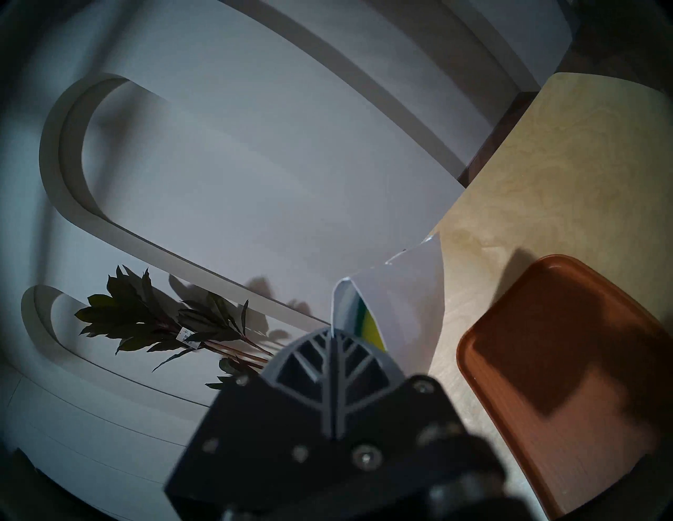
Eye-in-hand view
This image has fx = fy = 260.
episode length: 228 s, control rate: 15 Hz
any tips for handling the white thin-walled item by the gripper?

Grip gently, it could crumple.

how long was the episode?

228 s

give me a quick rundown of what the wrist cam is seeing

The gripper is at the bottom of the frame, next to a light wood table with a tray on it, and a white sheet or bag-like item sits just past the fingers. Behind that there's a pale wall with rounded recesses and a leafy green plant. The view is tilted and fairly dim, with strong shadows.

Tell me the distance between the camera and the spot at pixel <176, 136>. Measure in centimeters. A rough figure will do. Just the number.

122

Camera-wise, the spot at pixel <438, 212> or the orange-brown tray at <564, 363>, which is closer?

orange-brown tray at <564, 363>

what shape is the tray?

Rectangular with rounded corners.

